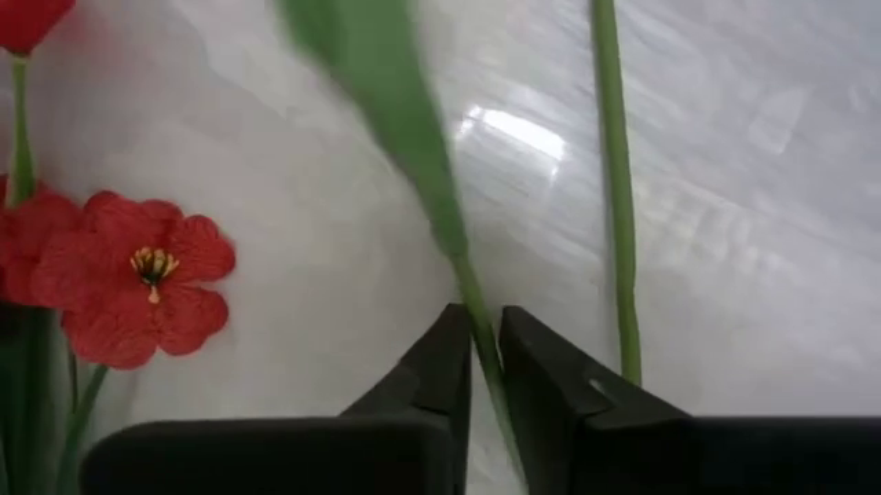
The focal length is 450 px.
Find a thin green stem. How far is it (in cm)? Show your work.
Pixel: (22, 183)
Edges: (21, 57), (21, 201)
Span in the image = 201 − 57 = 144 px
Actual span ≈ 3.3 cm
Distance = focal length × actual span / span in the image = 450 × 3.3 / 144 = 10.3 cm
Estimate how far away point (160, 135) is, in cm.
10.4
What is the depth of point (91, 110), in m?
0.104
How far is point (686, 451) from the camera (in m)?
0.038
